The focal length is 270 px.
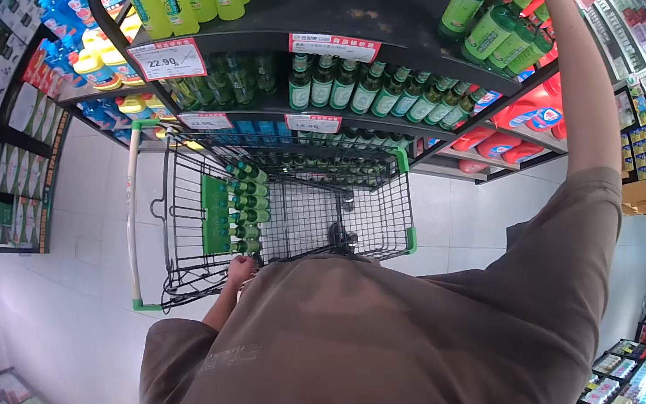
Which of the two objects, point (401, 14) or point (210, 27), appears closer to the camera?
point (210, 27)

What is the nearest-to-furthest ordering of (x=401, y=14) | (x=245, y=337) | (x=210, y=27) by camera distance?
1. (x=245, y=337)
2. (x=210, y=27)
3. (x=401, y=14)

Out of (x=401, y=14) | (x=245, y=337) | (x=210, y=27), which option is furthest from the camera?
(x=401, y=14)

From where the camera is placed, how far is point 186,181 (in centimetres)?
73.2

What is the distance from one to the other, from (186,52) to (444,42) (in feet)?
1.54

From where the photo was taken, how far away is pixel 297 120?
2.204 ft

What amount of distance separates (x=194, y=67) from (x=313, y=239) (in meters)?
0.87

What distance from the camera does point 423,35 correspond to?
1.319 feet

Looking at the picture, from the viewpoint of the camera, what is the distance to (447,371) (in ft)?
0.62

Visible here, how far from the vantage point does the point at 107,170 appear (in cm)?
131.6

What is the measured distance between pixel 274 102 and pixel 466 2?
514 millimetres

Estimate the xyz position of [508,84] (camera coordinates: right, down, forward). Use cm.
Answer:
(36.4, -23.6, 40.2)

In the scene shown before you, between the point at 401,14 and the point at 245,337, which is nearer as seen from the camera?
the point at 245,337

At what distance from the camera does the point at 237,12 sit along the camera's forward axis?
35.7 centimetres

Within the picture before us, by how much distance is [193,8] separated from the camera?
1.054 ft

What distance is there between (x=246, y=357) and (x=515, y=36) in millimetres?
597

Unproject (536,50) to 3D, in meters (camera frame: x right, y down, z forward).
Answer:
(0.376, -0.273, 0.304)

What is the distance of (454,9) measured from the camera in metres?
0.33

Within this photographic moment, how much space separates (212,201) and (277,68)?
1.544 feet

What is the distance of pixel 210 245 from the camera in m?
0.80

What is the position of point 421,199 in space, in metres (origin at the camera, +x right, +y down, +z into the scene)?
(0.628, -0.020, 1.632)

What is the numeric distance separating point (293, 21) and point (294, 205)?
808 millimetres

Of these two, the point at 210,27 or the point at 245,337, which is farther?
the point at 210,27
